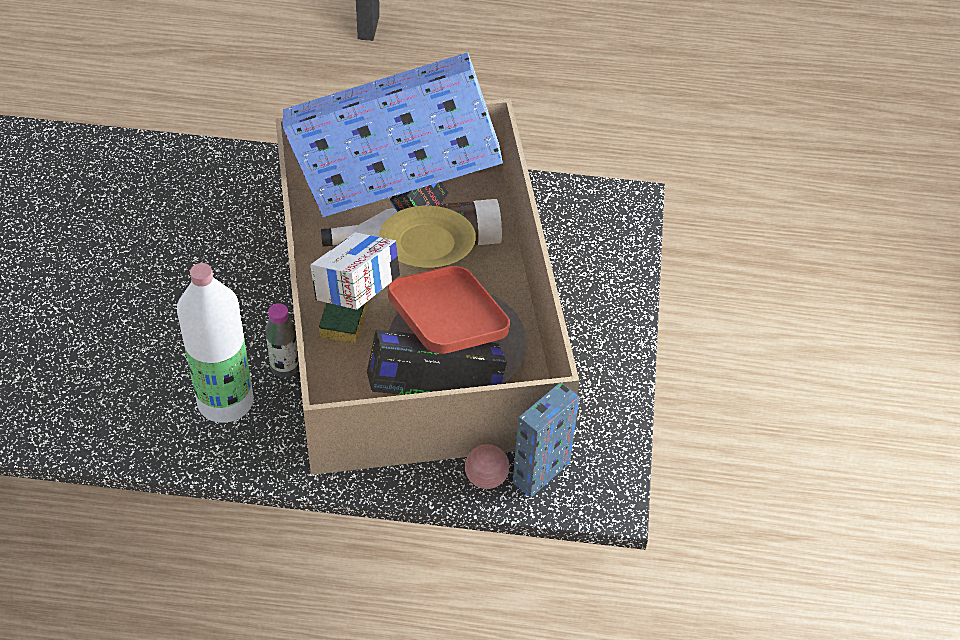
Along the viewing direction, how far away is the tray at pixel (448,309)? roughly 2.23 m
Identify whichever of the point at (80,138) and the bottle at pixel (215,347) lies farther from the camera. the point at (80,138)
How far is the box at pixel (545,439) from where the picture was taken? roughly 2.05 m
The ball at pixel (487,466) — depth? roughly 2.11 m
